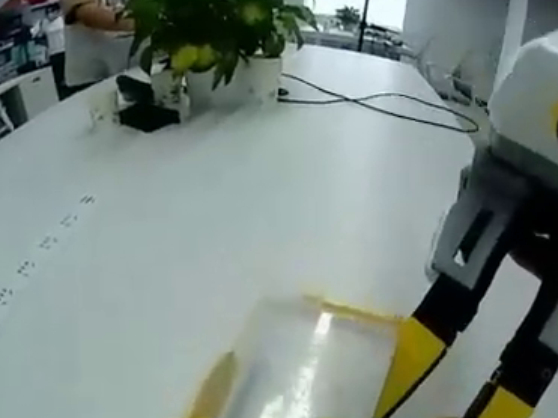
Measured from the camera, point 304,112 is 63.7 centimetres away.
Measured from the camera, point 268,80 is 59.4 centimetres away.
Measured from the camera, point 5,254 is 28.3 centimetres away.
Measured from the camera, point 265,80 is 59.3 centimetres away.
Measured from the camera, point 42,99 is 231.3 centimetres away.
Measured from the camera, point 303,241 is 31.9 centimetres away.
